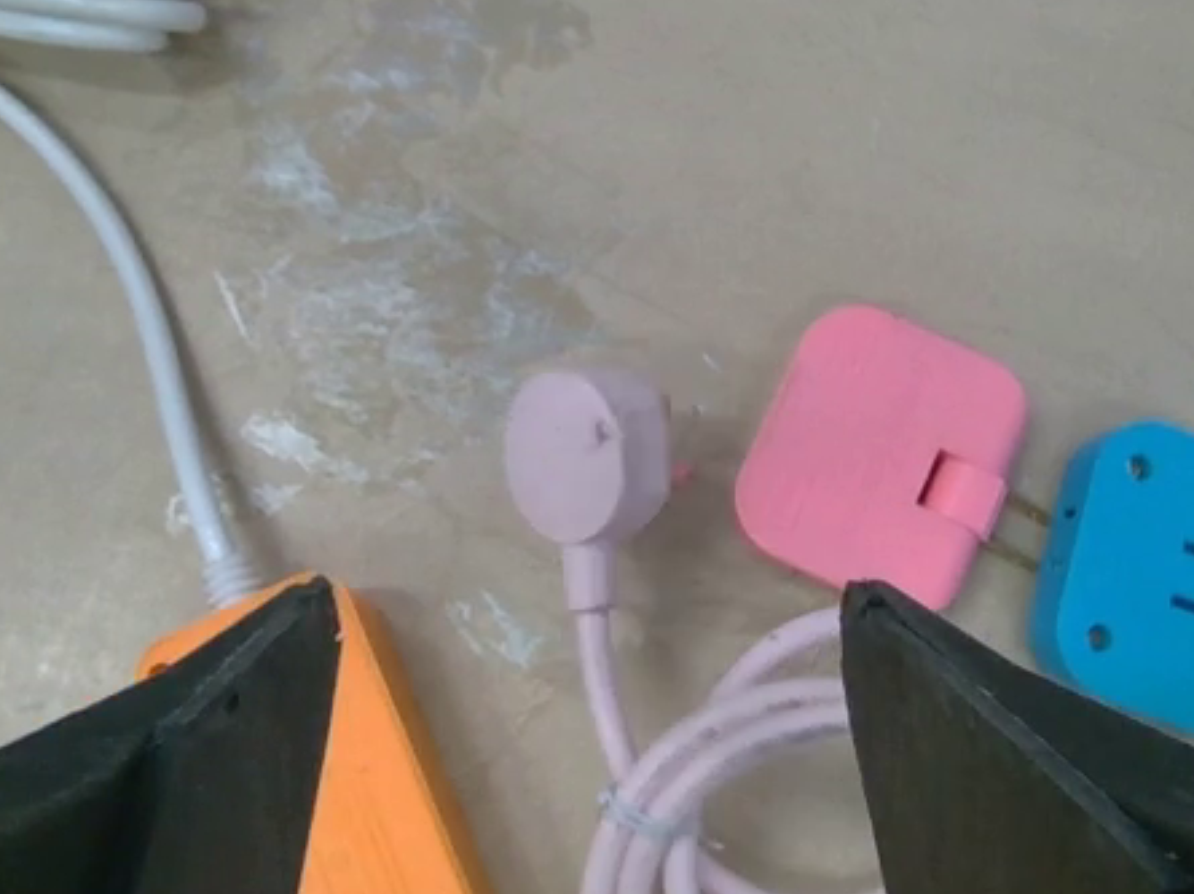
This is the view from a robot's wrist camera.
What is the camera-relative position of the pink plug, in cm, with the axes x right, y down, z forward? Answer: [-0.4, 0.8, 25.5]
